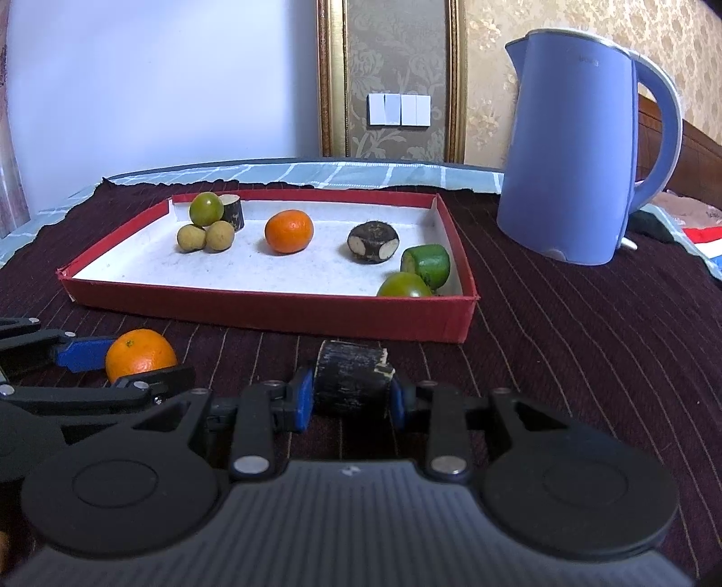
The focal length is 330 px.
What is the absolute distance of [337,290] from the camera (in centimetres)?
24.2

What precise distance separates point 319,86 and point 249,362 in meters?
0.828

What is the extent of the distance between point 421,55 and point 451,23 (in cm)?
14.2

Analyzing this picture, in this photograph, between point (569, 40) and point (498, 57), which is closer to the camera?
point (569, 40)

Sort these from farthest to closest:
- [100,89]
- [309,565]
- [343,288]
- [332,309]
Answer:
[100,89], [343,288], [332,309], [309,565]

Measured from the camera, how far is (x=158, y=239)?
335 millimetres

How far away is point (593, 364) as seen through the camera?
163mm

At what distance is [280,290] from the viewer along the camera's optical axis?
244 mm

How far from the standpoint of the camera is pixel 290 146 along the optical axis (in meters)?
0.945

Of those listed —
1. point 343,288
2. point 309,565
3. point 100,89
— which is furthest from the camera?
point 100,89

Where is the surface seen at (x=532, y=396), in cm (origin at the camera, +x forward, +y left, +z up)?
(15.1, -9.6, -5.8)

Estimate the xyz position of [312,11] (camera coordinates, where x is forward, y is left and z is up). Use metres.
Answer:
(0.720, 0.104, 0.784)

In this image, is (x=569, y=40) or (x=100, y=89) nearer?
(x=569, y=40)

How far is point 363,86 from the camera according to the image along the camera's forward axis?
30.95 inches

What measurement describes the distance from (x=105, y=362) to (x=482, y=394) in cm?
20.4

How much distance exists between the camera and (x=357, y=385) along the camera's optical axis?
0.124m

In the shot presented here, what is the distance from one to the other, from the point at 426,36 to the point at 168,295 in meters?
0.924

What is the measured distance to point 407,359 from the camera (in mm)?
184

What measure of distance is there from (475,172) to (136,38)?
3.547ft

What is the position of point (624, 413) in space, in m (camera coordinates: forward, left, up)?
(0.128, -0.151, -0.070)

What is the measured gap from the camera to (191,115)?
2.806 ft

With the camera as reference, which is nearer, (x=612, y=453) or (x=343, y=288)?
(x=612, y=453)

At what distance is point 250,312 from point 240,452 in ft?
0.459
